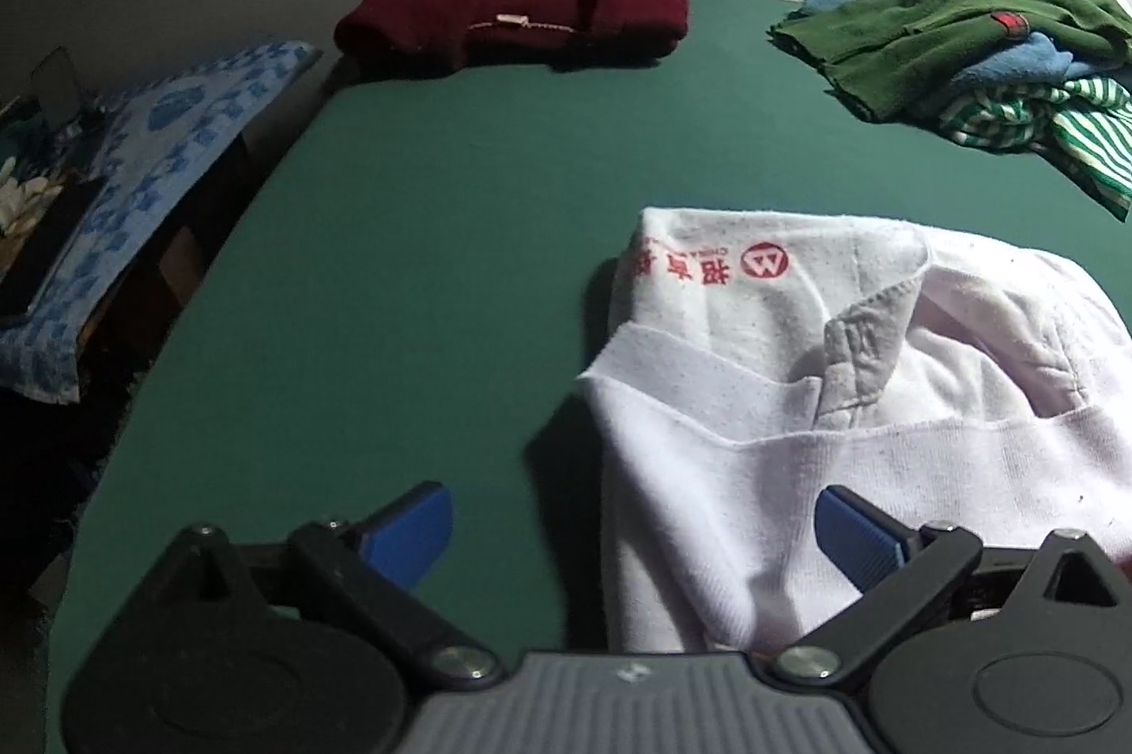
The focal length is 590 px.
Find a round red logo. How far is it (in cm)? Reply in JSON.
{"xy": [765, 262], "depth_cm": 23.1}
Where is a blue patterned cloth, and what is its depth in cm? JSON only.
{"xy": [147, 155], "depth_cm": 37.0}
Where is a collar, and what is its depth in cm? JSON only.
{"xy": [964, 476], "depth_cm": 17.6}
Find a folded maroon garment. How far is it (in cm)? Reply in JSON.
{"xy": [518, 13], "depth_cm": 39.6}
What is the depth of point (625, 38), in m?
0.400
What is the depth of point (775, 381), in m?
0.207
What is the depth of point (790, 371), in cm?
20.7
